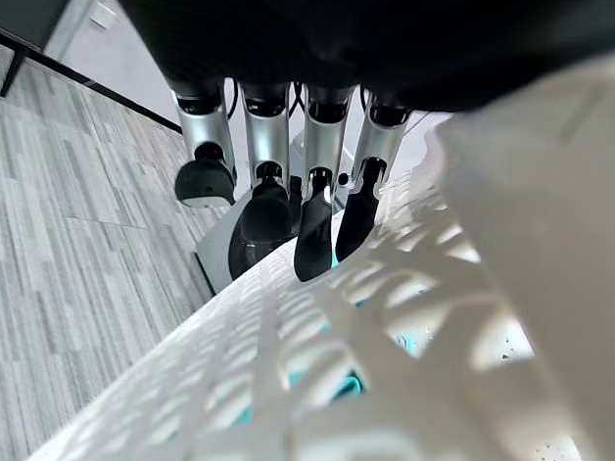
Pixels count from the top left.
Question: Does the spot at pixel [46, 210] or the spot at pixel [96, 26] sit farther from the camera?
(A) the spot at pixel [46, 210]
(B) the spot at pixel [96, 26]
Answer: (B) the spot at pixel [96, 26]

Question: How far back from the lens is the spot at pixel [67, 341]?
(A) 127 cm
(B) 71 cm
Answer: (B) 71 cm

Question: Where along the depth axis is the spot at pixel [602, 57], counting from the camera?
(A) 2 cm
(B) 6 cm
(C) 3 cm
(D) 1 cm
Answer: (B) 6 cm

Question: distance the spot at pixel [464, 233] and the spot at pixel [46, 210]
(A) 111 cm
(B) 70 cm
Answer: (A) 111 cm

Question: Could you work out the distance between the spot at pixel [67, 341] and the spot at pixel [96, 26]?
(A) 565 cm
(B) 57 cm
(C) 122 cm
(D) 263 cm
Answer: (C) 122 cm

